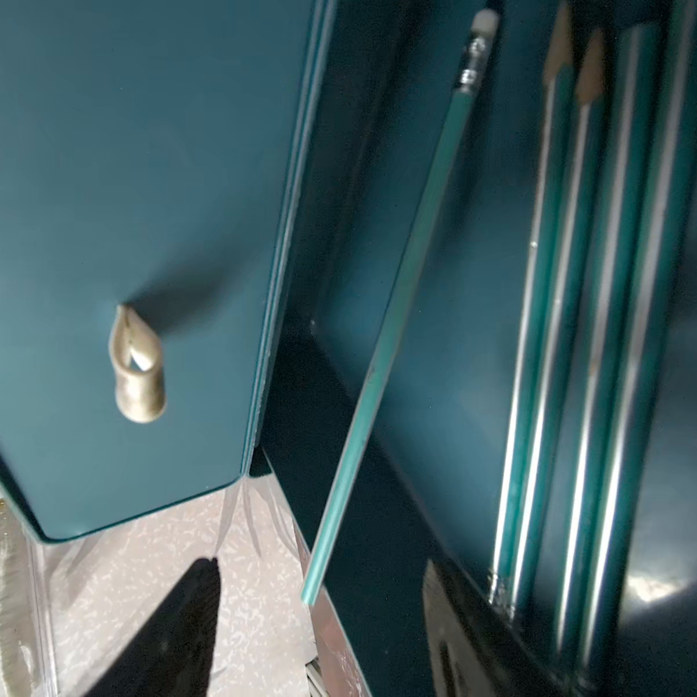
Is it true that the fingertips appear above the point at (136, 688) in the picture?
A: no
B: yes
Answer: B
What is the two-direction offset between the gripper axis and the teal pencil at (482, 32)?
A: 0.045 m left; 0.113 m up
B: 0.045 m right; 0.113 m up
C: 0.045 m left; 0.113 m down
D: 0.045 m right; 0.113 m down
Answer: B
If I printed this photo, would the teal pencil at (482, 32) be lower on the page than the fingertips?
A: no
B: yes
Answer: A
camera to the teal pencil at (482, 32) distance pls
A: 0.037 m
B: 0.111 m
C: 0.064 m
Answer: B
